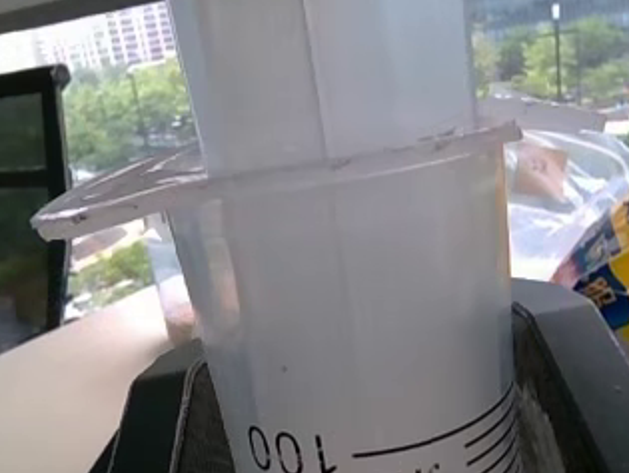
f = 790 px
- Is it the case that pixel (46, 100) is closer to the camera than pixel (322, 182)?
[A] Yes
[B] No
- B
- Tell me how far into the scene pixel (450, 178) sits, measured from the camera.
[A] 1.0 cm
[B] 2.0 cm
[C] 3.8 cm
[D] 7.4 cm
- D
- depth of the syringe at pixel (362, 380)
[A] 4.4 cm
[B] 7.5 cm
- B
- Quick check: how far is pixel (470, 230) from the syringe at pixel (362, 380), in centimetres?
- 1.8 cm.
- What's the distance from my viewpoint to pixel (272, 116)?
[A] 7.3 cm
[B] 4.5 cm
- A
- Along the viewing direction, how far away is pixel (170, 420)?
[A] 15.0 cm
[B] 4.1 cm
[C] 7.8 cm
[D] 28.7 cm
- C
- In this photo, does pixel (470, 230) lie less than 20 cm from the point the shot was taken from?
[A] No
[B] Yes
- B
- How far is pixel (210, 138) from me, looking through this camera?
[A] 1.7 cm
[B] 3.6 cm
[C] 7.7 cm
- C
